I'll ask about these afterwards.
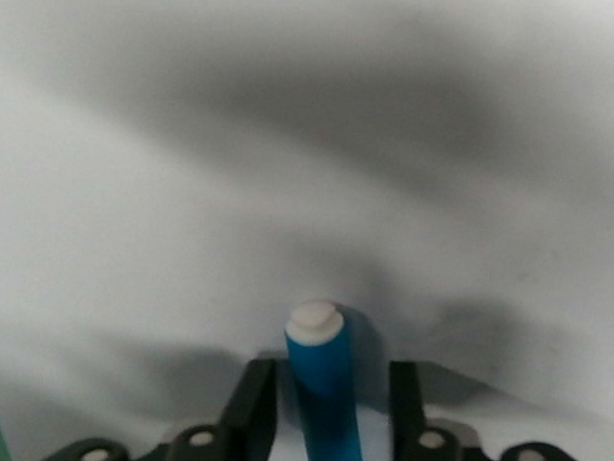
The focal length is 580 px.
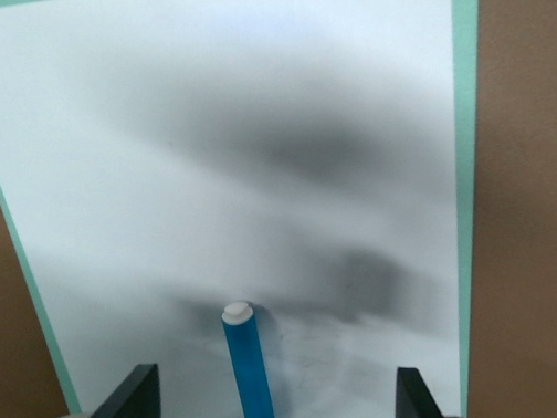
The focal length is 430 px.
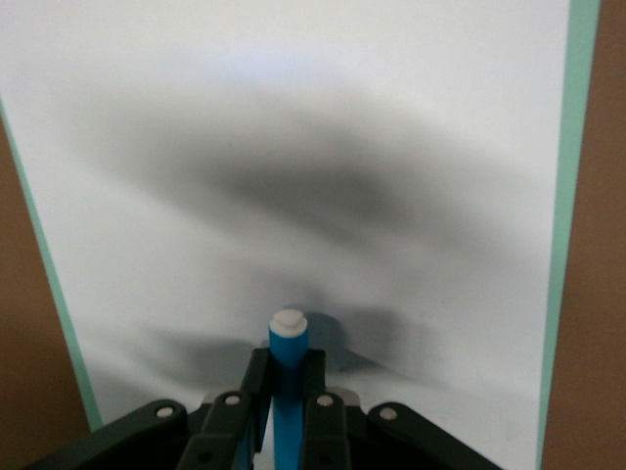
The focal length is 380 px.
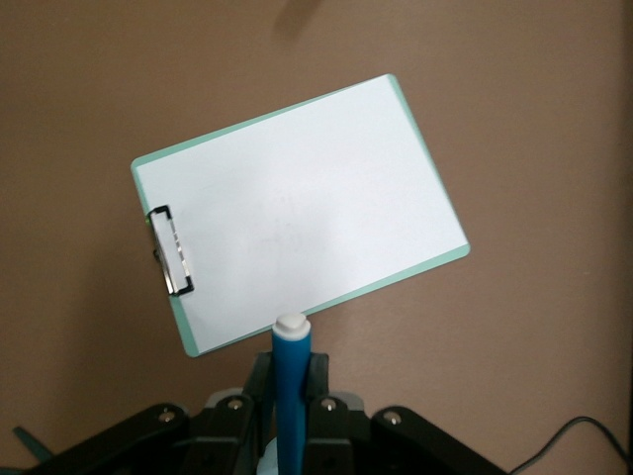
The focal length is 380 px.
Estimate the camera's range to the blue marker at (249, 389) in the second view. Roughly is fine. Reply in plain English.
The z-distance from the camera to the blue marker at (249, 389) in the second view is 21 cm.
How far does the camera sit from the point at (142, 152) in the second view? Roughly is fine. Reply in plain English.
The point at (142, 152) in the second view appears at a camera distance of 20 cm.
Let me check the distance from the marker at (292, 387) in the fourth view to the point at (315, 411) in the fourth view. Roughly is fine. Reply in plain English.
Measured point to point, the marker at (292, 387) in the fourth view and the point at (315, 411) in the fourth view are 4 cm apart.
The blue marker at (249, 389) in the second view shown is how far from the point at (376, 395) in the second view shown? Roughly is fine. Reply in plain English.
The actual distance between the point at (376, 395) in the second view shown and the blue marker at (249, 389) in the second view shown is close to 7 cm.
